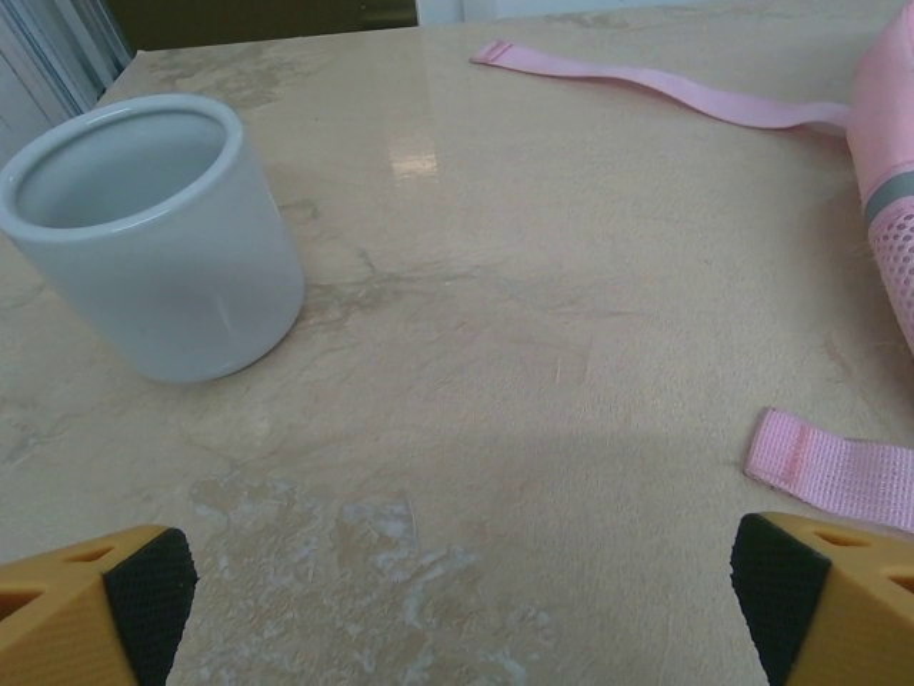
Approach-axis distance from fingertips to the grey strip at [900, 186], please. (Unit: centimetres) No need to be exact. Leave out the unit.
11

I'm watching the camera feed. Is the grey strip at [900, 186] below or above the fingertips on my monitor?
above

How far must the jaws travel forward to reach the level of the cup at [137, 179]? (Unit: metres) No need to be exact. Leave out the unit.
0.11

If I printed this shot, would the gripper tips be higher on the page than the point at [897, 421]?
no

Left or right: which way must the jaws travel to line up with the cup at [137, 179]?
left

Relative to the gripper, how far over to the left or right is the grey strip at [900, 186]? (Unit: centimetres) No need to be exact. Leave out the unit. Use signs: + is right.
14

